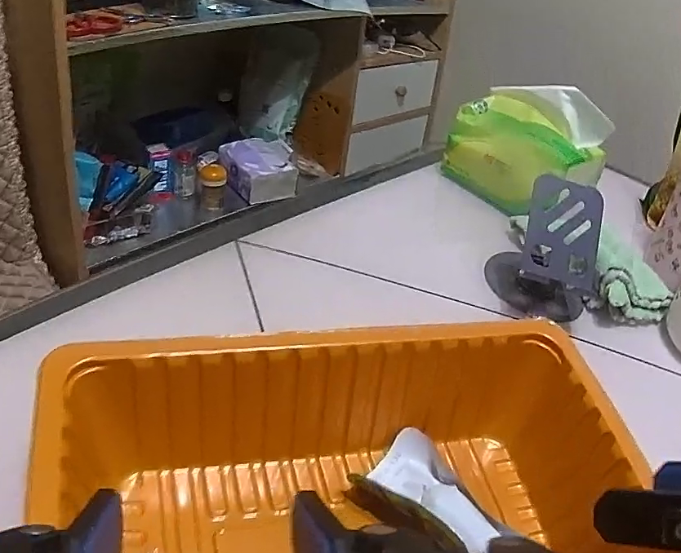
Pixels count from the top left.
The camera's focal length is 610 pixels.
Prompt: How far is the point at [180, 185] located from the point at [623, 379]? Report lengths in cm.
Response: About 82.4 centimetres

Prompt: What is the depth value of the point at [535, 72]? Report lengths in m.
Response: About 1.216 metres

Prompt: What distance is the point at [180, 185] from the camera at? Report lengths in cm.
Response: About 104.0 centimetres

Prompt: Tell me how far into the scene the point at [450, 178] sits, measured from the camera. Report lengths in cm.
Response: About 62.2 centimetres

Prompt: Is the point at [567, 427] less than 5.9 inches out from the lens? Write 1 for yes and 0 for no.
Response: 0

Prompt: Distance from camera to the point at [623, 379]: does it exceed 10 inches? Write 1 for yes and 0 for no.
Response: 1

